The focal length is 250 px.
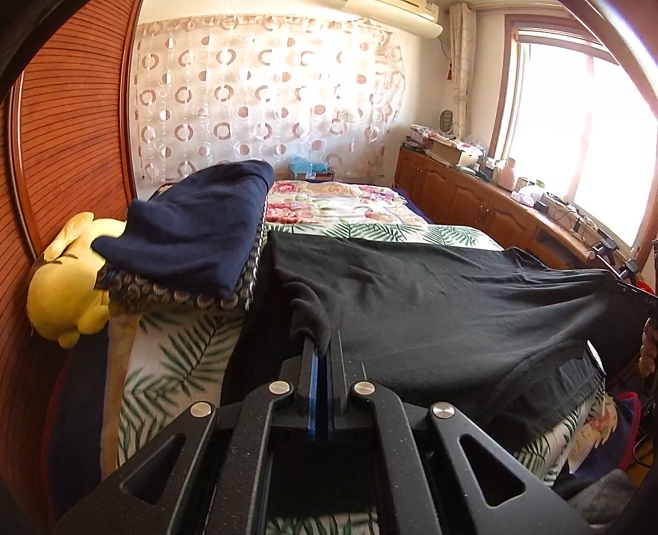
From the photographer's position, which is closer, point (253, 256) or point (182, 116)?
point (253, 256)

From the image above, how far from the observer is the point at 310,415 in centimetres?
6.9

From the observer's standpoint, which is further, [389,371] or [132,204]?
[132,204]

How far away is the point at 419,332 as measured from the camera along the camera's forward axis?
0.238m

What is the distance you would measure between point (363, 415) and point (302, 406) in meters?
0.019

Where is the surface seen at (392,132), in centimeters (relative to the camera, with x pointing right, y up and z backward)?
(60.6, 128.1, -193.0)

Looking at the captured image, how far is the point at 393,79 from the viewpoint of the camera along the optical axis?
5.306 feet

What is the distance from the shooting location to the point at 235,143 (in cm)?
168.7

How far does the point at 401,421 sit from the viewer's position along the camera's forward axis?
0.061m

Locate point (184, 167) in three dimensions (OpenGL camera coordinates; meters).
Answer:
(-1.099, 0.871, -1.661)

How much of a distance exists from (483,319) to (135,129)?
7.549 feet

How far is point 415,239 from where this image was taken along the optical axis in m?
0.424

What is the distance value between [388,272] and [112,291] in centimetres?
33.7

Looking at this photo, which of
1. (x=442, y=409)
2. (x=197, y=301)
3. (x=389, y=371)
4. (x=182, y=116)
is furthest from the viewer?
(x=182, y=116)

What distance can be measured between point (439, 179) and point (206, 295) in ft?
6.294

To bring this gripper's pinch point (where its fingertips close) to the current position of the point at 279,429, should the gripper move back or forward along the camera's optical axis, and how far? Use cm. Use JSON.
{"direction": "back", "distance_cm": 6.7}

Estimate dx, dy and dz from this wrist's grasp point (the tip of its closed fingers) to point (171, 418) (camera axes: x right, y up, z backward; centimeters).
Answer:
(-12.5, -8.1, -2.8)

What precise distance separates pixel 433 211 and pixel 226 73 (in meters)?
1.907

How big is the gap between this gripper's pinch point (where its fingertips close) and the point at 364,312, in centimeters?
13.7

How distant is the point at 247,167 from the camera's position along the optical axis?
0.358m

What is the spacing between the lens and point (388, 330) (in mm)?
240

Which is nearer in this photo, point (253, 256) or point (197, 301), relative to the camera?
point (197, 301)

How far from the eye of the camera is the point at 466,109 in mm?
1571

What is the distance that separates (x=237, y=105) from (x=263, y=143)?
15.38 inches

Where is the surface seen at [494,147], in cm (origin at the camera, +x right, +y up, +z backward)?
(135.1, 102.1, -147.6)

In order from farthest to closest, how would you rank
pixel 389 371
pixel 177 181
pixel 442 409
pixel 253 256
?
pixel 177 181, pixel 253 256, pixel 389 371, pixel 442 409

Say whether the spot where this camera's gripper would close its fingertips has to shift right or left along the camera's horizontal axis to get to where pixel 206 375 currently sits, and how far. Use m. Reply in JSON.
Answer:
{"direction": "left", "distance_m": 0.105}
